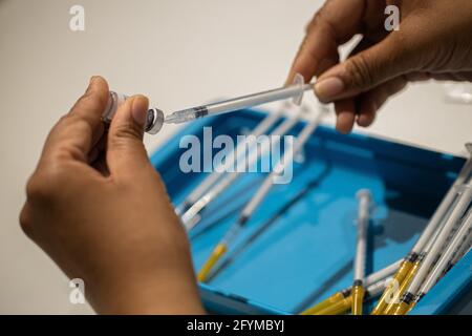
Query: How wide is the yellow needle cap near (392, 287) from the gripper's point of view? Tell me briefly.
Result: My estimate is 0.6 centimetres.
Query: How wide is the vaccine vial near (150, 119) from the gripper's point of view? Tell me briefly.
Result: My estimate is 1.8 centimetres.
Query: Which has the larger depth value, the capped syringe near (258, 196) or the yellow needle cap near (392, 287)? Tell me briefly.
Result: That would be the capped syringe.
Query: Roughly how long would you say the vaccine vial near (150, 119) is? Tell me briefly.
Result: Roughly 3.3 centimetres.
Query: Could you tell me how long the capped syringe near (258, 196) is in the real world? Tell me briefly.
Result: 16.2 centimetres end to end.
